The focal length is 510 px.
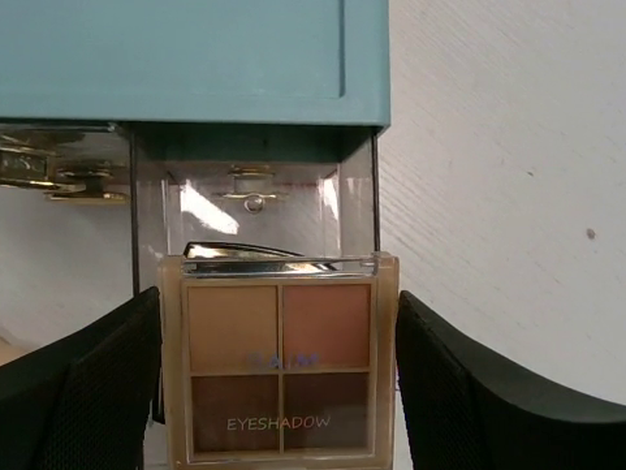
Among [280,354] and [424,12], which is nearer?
[280,354]

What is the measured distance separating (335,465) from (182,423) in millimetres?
45

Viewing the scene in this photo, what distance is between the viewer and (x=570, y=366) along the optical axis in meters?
0.321

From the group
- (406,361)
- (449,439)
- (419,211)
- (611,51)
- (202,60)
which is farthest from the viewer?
(611,51)

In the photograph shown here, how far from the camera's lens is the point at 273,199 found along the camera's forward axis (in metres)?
0.299

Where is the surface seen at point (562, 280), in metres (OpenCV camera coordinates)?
(0.157, 0.029, 0.323)

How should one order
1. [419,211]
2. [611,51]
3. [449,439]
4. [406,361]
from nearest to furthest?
[449,439], [406,361], [419,211], [611,51]

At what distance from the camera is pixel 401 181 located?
0.311m

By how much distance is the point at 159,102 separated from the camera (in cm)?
14.9

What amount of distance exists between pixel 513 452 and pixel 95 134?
0.142 m

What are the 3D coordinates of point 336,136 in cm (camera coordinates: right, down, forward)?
(1.0, -4.3, 22.2)

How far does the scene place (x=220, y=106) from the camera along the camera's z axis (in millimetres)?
152

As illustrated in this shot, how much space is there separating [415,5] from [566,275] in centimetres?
19.3

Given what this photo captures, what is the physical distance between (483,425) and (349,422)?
0.247 ft

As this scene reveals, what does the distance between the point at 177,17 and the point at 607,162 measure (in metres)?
0.291

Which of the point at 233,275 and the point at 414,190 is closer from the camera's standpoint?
the point at 233,275

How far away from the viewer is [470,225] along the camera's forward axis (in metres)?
0.316

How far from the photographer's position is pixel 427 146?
31.4 cm

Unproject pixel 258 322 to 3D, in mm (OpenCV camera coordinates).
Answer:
(-15, 24, 141)

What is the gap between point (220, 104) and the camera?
15.2 centimetres

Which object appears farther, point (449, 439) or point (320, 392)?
point (320, 392)

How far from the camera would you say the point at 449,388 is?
0.092 m

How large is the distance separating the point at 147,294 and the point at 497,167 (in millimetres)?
251
